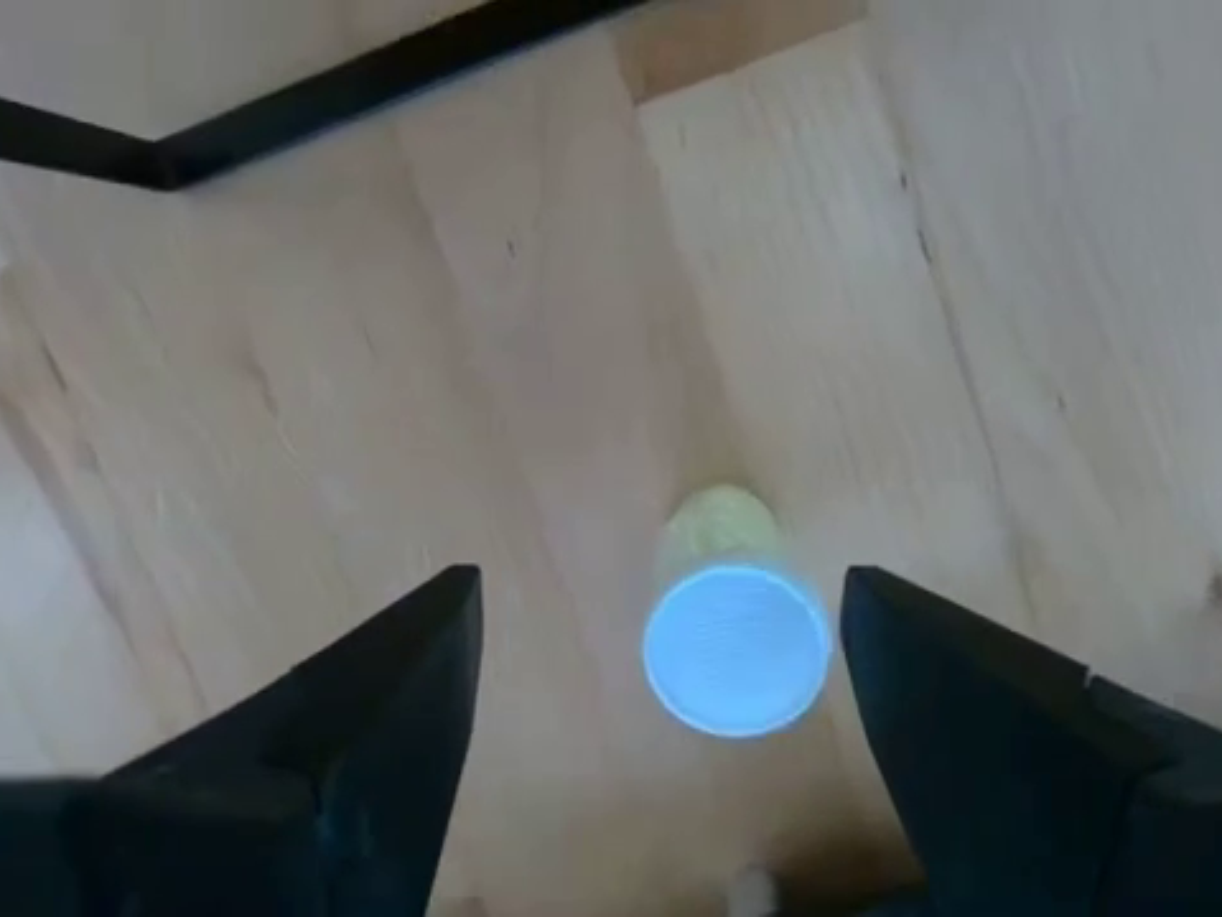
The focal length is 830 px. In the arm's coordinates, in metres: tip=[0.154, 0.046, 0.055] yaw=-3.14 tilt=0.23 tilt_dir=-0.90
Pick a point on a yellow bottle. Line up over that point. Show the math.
Yellow bottle: pixel (731, 638)
Spot straight below the gripper: (684, 576)
Error right in the picture ~ 0.007 m
Error up in the picture ~ -0.009 m
Picture right, in the arm's axes = (cos(yaw), sin(yaw)) = (cos(-3.14), sin(-3.14)) = (-1.000, -0.002)
Picture up, in the arm's axes = (-sin(yaw), cos(yaw)) = (0.002, -1.000)
Move = error right * picture right + error up * picture up = 0.007 * (-1.000, -0.002) + (-0.009) * (0.002, -1.000) = (-0.007, 0.009) m
Target = tip + move = (0.154, 0.046) + (-0.007, 0.009) = (0.147, 0.055) m
Distance to move = sqrt((-0.007)**2 + 0.009**2) = 0.011 m
Lined up before the move (within 0.02 m)? 0.011 < 0.02, so yes
